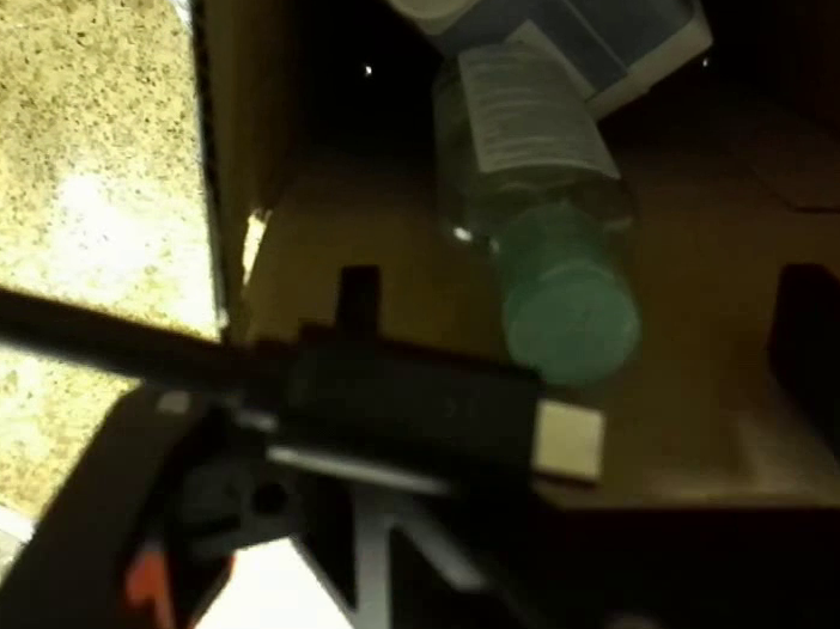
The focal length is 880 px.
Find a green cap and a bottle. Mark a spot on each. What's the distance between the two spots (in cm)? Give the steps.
Green cap: pixel (570, 304), depth ≈ 14.7 cm
Bottle: pixel (533, 190), depth ≈ 17.2 cm
Offset in the image plane ≈ 2.0 cm
Depth offset = 17.2 - 14.7 = 2.5 cm
Straight-line distance = sqrt(offset in the image plane^2 + depth offset^2) = sqrt(2.0^2 + 2.5^2) = 3.2 cm
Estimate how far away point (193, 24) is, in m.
0.116
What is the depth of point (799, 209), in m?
0.207
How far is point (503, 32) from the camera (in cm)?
23.4
